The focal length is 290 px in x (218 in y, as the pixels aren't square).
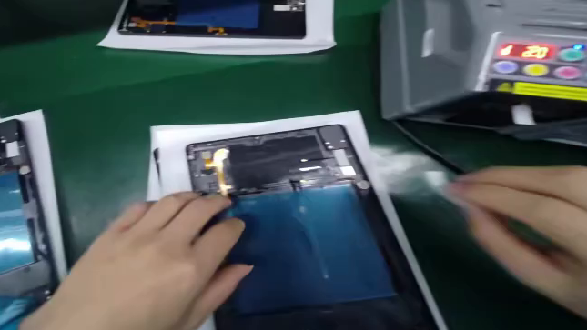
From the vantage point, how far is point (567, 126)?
0.29m

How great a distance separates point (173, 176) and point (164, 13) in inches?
11.06

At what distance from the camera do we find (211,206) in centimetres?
20.6

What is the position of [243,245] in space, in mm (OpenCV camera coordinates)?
(-45, 88, 272)

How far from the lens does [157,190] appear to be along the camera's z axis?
0.26 meters

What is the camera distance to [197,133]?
275 millimetres

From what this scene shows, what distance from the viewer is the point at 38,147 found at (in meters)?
0.25

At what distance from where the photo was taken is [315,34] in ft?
1.10

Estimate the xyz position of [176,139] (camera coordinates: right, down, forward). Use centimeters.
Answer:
(-11.3, -3.0, 27.2)

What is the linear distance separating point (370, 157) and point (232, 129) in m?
0.13

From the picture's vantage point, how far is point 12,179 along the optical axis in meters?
0.24

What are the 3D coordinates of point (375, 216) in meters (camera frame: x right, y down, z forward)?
(0.064, 0.054, 0.293)

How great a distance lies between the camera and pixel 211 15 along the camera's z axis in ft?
1.06

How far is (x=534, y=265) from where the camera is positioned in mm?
200
